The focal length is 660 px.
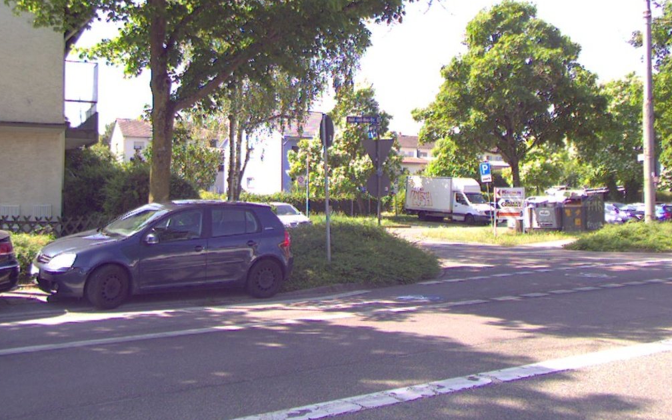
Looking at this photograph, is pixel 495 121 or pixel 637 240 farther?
pixel 495 121

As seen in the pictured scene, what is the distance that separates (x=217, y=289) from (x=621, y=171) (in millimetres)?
60066

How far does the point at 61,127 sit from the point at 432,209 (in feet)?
111

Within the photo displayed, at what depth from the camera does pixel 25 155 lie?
1706 centimetres

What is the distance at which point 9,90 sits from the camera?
1679cm

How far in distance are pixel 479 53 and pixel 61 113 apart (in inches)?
731

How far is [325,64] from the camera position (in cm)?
2318

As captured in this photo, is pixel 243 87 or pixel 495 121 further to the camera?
pixel 495 121

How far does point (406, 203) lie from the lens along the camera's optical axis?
50.1 m

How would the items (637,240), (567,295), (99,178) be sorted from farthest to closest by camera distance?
(637,240) > (99,178) > (567,295)

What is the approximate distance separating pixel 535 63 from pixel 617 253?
10.6 m

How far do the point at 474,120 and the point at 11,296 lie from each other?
2166cm

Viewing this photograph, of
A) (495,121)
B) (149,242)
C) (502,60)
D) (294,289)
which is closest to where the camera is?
(149,242)

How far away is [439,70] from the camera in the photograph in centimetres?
2867

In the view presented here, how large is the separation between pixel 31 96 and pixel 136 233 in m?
10.1

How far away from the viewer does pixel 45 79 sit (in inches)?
679

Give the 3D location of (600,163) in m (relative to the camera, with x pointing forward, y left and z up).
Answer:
(63.89, -23.95, 4.18)

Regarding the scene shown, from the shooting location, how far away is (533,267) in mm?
14513

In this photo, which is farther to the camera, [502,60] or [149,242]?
[502,60]

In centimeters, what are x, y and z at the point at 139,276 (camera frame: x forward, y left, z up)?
(932, 286, -93)

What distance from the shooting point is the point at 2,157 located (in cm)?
1678

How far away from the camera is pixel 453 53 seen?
28465mm

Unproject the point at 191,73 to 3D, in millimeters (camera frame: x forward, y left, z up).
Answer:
(13185, 2980, 2715)
